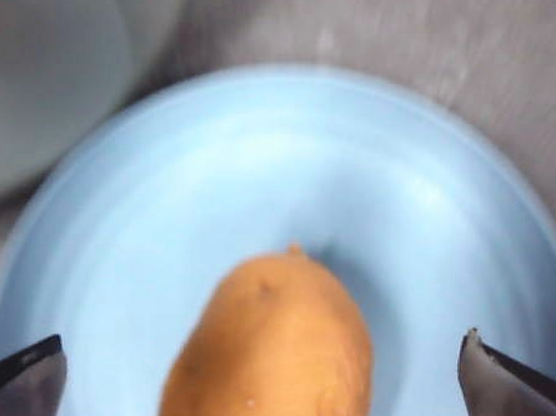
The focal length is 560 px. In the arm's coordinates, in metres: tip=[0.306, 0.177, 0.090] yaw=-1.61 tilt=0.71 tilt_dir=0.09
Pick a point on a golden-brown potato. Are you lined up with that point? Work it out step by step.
Golden-brown potato: at (269, 397)
Where the gripper would land, going straight down: (270, 359)
Offset right in the image ≈ 0.000 m
Offset up in the image ≈ -0.009 m
Image right, in the arm's axes = (cos(yaw), sin(yaw)) = (cos(-1.61), sin(-1.61)) = (-0.039, -0.999)
Image up, in the arm's axes = (-sin(yaw), cos(yaw)) = (0.999, -0.039)
Move = offset right × image right + offset up × image up = 0.000 × (-0.039, -0.999) + (-0.009) × (0.999, -0.039) = (-0.009, 0.000) m
New position = tip + move = (0.306, 0.177) + (-0.009, 0.000) = (0.297, 0.177) m
Length of the move = √((-0.009)² + 0.000²) = 0.009 m
Lined up (within 0.02 m)? 0.009 < 0.02, so yes
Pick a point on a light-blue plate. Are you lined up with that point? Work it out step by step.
Light-blue plate: at (442, 220)
Where the gripper would land, going straight down: (270, 359)
Offset right in the image ≈ 0.059 m
Offset up in the image ≈ 0.057 m
Image right, in the arm's axes = (cos(yaw), sin(yaw)) = (cos(-1.61), sin(-1.61)) = (-0.039, -0.999)
Image up, in the arm's axes = (-sin(yaw), cos(yaw)) = (0.999, -0.039)
Move = offset right × image right + offset up × image up = 0.059 × (-0.039, -0.999) + 0.057 × (0.999, -0.039) = (0.055, -0.061) m
New position = tip + move = (0.306, 0.177) + (0.055, -0.061) = (0.361, 0.116) m
Length of the move = √(0.055² + (-0.061)²) = 0.082 m
Lined up (within 0.02 m)? 0.082 ≥ 0.02, so no
